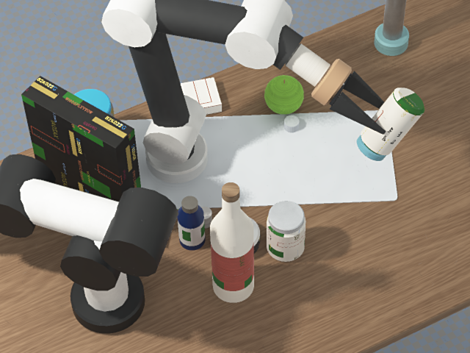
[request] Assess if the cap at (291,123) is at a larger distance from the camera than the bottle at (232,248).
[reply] Yes
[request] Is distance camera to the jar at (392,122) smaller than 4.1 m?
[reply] Yes
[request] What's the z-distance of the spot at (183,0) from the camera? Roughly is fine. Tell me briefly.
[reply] Roughly 2.4 m.
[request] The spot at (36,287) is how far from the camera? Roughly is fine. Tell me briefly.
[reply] Looks like 2.6 m.
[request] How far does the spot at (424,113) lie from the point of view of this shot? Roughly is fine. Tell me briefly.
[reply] It's 2.8 m away.
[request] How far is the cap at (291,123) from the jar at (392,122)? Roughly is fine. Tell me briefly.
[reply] Approximately 0.4 m.
